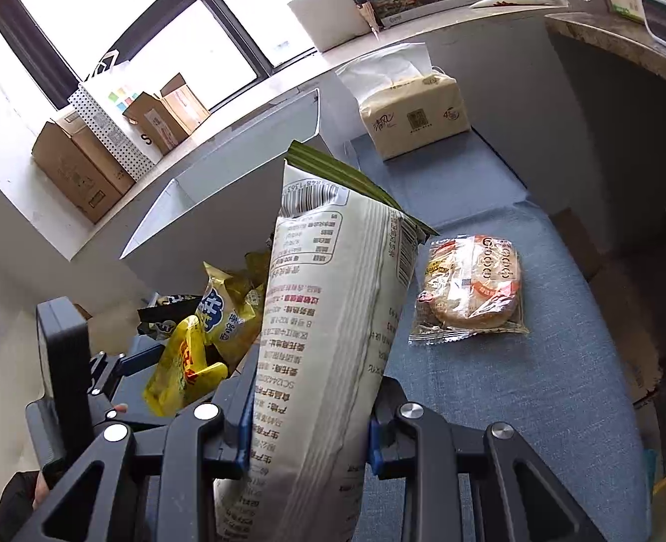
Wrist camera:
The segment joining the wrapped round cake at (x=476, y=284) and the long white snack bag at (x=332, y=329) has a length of 15.2cm.
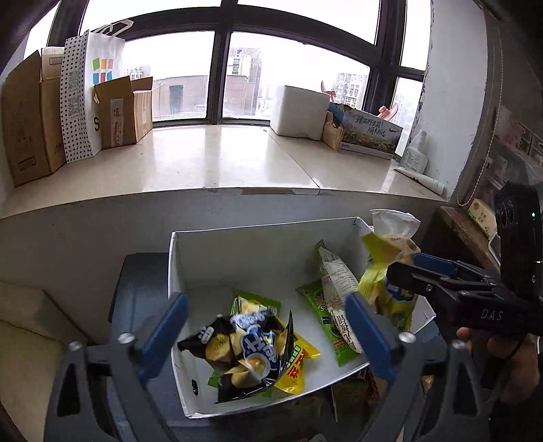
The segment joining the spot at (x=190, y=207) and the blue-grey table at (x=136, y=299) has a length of 18.0cm.
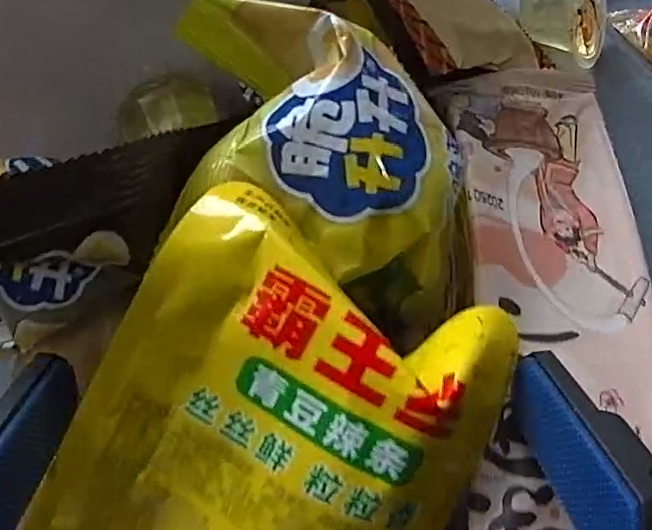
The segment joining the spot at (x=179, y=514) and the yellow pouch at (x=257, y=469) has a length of 2.1cm.
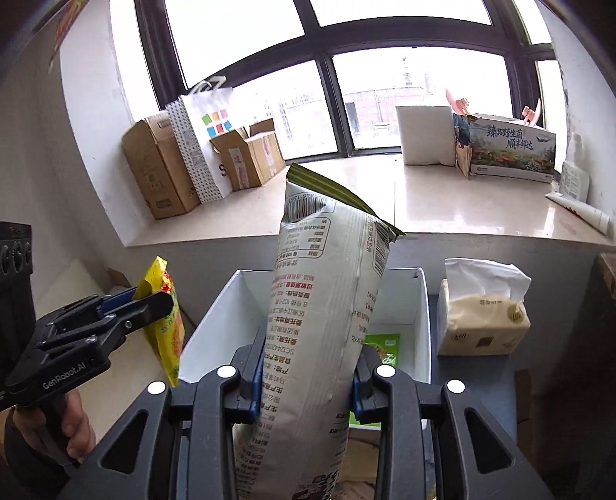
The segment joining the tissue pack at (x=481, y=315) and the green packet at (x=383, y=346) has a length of 15.4cm.
